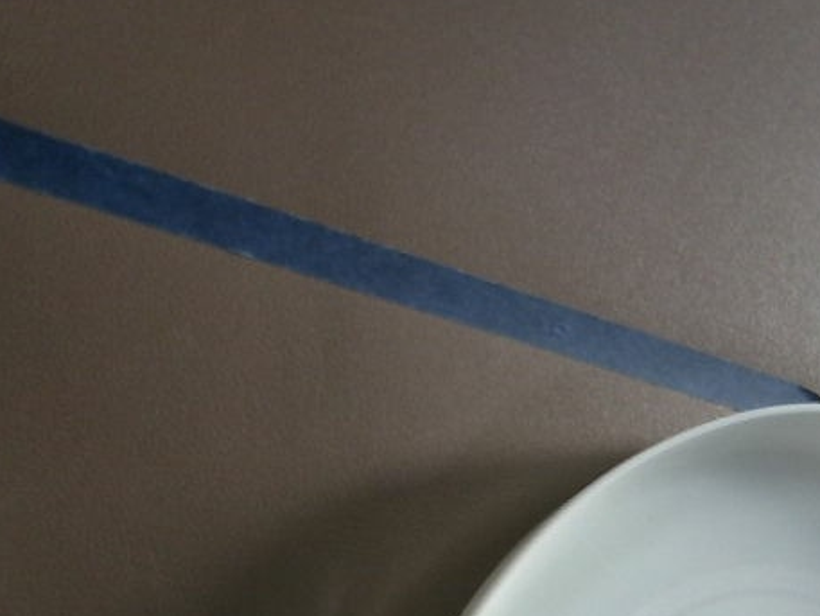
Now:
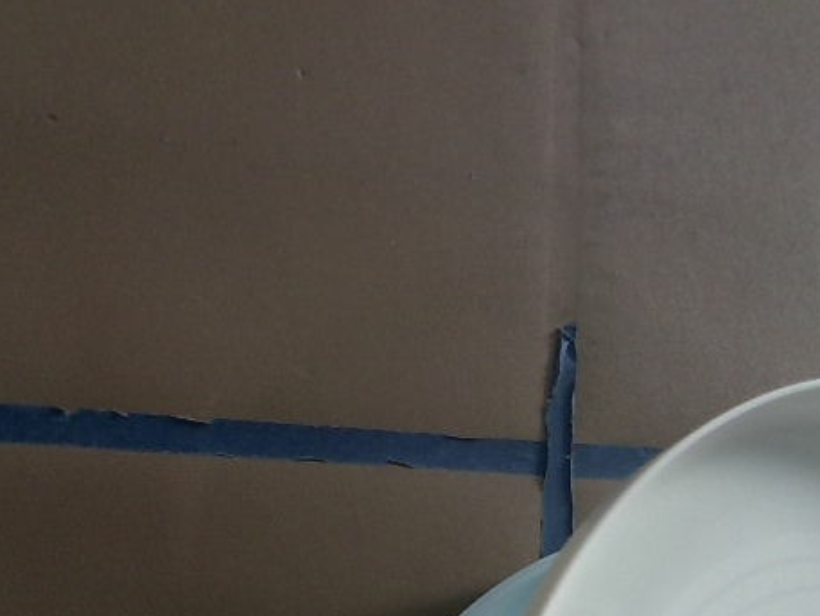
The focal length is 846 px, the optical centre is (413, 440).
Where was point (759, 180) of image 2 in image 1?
out of view
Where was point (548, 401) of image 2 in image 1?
out of view
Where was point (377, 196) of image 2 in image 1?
out of view
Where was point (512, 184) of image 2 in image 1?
out of view
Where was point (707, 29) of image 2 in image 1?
out of view
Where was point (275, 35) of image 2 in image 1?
out of view
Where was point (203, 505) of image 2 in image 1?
out of view
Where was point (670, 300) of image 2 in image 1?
out of view
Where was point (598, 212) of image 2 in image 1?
out of view
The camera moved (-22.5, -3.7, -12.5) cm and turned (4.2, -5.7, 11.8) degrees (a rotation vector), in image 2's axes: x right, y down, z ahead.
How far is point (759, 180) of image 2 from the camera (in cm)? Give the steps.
In image 1: out of view, so can't triangulate
Estimated depth ≈ 26.6 cm
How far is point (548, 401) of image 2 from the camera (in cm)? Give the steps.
In image 1: out of view, so can't triangulate
Estimated depth ≈ 24.3 cm
